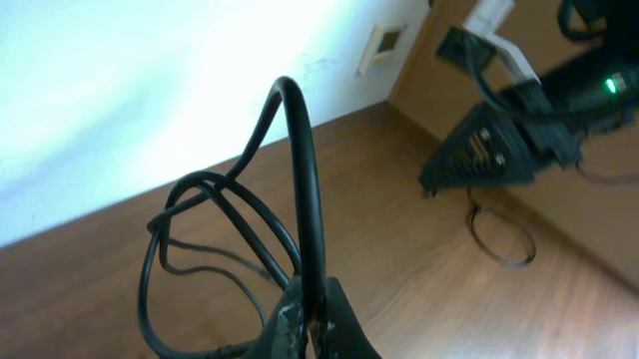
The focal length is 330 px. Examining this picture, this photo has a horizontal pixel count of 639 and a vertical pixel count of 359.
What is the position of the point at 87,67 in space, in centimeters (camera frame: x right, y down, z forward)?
(-26.9, -13.0, 37.1)

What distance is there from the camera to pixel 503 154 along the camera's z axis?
0.231m

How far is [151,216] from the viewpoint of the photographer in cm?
54.0

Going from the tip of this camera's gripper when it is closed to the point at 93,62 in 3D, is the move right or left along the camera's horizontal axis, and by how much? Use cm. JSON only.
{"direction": "left", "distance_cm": 26.2}

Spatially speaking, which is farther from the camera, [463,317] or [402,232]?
[402,232]

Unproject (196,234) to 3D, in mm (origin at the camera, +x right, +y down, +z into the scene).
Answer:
(-206, 91, 538)

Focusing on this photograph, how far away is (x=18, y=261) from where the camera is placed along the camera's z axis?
438 mm

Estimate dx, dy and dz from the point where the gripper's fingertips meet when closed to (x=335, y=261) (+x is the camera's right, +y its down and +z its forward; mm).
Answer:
(29, 112, 481)

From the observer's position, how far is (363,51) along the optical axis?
76.1 cm

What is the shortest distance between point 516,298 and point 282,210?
1.608ft

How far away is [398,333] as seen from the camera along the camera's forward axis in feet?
1.691

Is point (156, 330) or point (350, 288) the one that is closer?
point (156, 330)

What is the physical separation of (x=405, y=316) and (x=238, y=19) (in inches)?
21.12

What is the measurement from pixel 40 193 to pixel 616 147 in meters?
1.047

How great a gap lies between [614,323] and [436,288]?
1.309 ft

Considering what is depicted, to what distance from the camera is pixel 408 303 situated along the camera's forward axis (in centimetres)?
55.7

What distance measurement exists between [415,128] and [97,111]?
80.5 centimetres

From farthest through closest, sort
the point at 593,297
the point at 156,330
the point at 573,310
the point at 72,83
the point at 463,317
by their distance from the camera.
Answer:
the point at 593,297
the point at 573,310
the point at 463,317
the point at 156,330
the point at 72,83

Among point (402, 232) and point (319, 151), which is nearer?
point (402, 232)

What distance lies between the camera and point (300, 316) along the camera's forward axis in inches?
2.72

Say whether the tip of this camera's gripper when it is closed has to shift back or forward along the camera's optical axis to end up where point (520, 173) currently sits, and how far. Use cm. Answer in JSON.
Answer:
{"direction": "forward", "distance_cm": 13.1}

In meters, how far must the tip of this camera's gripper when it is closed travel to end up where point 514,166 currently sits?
0.196

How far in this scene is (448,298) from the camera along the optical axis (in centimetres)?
58.6

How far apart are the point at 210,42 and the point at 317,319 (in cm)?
47.6

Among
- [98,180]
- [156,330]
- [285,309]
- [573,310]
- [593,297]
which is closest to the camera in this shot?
[285,309]

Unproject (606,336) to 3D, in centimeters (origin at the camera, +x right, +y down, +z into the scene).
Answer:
(55.7, 30.5, 62.6)

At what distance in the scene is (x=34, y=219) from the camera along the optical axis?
17.81 inches
